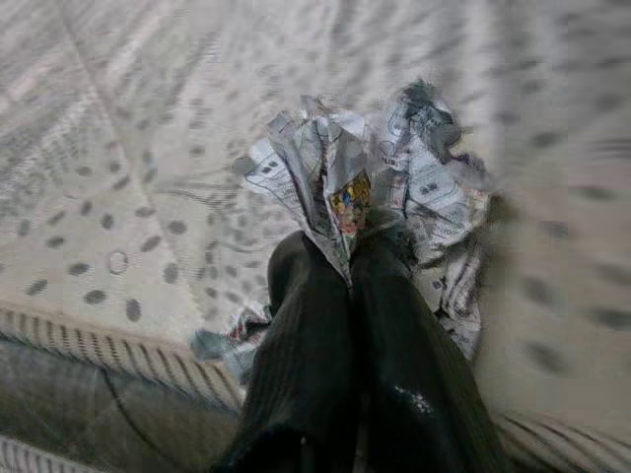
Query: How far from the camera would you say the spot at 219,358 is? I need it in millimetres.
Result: The camera is 107 millimetres from the spot at 219,358.
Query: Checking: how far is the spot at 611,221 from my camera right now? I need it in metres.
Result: I'd estimate 0.101 metres.
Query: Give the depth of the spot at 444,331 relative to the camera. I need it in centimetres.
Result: It's about 7.4 centimetres away.
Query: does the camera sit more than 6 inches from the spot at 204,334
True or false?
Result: false
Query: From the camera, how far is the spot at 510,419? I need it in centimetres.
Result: Approximately 8.0 centimetres.
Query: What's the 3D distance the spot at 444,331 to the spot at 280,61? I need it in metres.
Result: Just about 0.149 metres.
